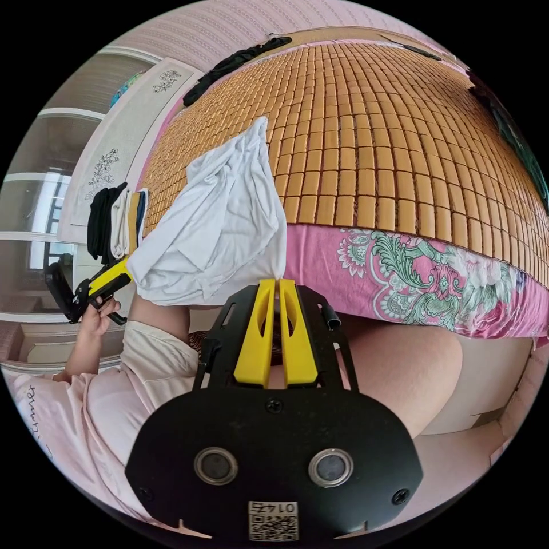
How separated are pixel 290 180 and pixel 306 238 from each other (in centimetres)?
8.6

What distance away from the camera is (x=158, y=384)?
0.183 meters

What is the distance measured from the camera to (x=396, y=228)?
0.435 feet

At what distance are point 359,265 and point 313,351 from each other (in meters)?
0.125

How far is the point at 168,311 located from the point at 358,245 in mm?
431

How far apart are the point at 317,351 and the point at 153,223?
23.71 inches

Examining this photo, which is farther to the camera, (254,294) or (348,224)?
(348,224)

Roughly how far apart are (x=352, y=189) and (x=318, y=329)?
0.163 m

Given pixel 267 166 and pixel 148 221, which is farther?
pixel 148 221

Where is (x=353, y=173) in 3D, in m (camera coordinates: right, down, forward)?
(0.092, -0.126, 0.152)

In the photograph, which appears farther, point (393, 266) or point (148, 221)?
point (148, 221)

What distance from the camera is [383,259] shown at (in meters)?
0.144

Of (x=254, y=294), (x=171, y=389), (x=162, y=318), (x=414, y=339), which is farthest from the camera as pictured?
(x=162, y=318)

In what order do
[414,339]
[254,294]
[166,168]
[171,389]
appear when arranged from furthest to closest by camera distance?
[166,168] → [171,389] → [414,339] → [254,294]

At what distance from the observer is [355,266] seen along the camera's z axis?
0.160 metres

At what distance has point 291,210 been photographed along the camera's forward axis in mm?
189

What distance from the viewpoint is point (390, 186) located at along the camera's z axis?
131 millimetres

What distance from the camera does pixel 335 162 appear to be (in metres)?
0.161

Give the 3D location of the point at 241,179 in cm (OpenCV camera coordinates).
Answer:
(-4.9, -14.4, 20.3)

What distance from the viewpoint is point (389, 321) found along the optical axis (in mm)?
171

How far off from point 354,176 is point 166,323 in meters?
0.462

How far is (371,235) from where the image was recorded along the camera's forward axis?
0.149 meters

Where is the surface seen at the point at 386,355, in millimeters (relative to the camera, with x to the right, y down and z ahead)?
(119, 81, 137)
